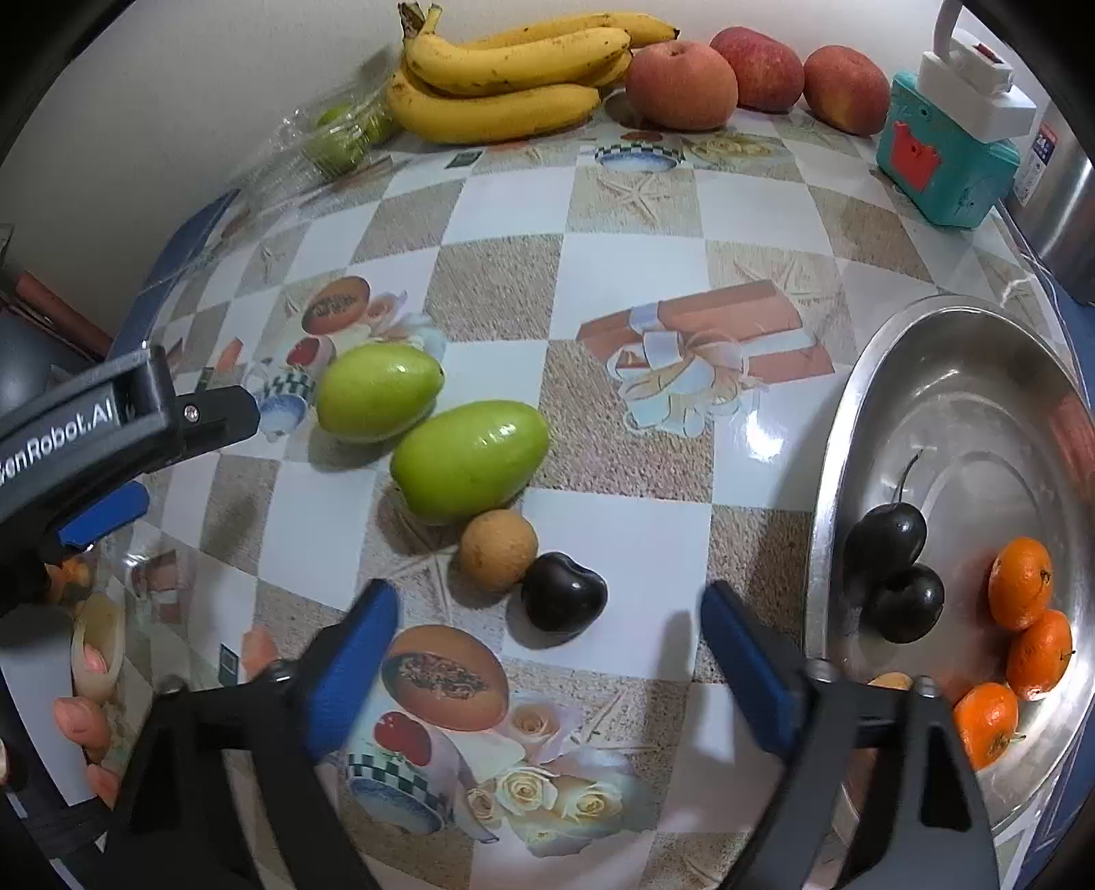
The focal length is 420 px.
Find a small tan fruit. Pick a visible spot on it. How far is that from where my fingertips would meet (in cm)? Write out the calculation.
Where the fingertips would meet: at (548, 586), depth ~ 12.9 cm
Small tan fruit: at (499, 542), depth ~ 12.7 cm
Forward = object depth - fingertip depth = 12.7 - 12.9 = -0.2 cm
Right of the fingertips ~ -1.5 cm
Down from the fingertips ~ -1.5 cm
Distance = sqrt(forward**2 + right**2 + down**2) = sqrt((-0.2)**2 + (-1.5)**2 + (-1.5)**2) = 2.1 cm
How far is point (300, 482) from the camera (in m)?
0.179
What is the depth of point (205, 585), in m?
0.179
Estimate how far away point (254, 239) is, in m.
0.266
